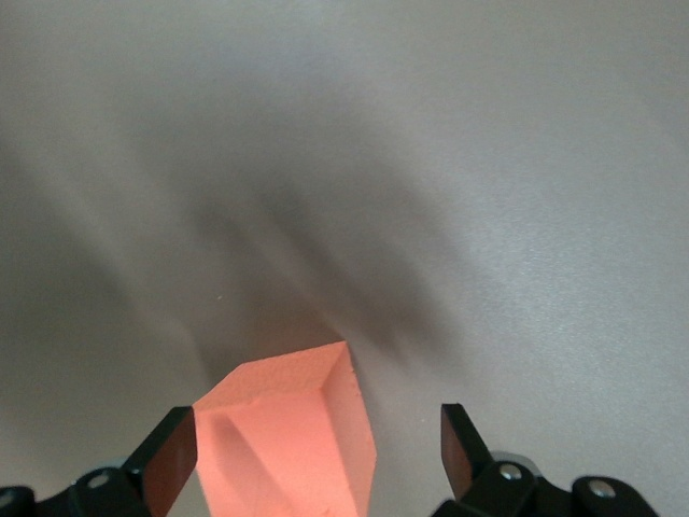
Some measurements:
1. For this photo, is the spot at (x=72, y=437) or the spot at (x=285, y=198) closer to the camera?
the spot at (x=285, y=198)
2. How far away from the viewer does the spot at (x=411, y=94) sit?
0.190 meters
3. Looking at this photo, what's the depth of the spot at (x=179, y=294)?
0.219 meters
4. If I drew a straight line from the spot at (x=123, y=409) to the spot at (x=269, y=75), how long would it be?
0.197 meters
5. Along the viewing direction, how far away is the spot at (x=123, y=409)?
0.232 meters
6. Say how far the spot at (x=285, y=198) is from the spot at (x=411, y=94).
0.077 meters
7. Camera-to-spot at (x=540, y=56) range?
0.179 meters
8. Less than 0.14 meters from the camera: is that where the spot at (x=269, y=75) is? Answer yes or no.
no
